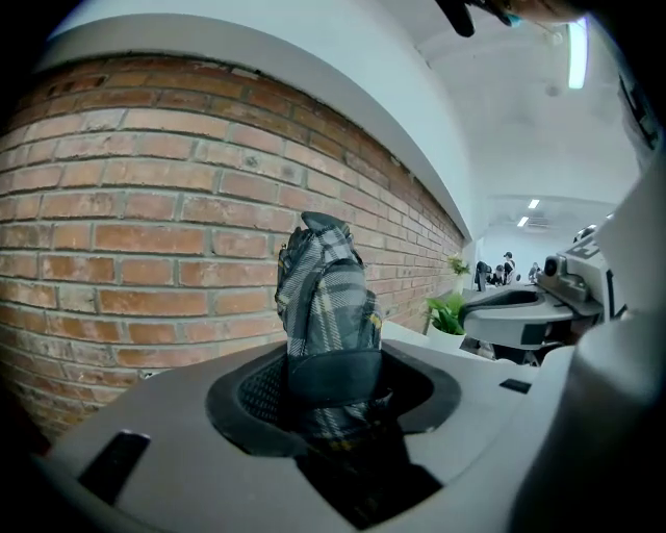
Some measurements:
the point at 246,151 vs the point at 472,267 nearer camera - the point at 246,151
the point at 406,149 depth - 48.4 centimetres
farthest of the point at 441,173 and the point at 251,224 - the point at 441,173
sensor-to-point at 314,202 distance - 39.6 centimetres
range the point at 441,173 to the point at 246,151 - 83.4 centimetres
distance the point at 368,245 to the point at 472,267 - 239.0 centimetres
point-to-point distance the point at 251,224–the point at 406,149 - 59.8 centimetres
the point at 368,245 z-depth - 55.1 centimetres
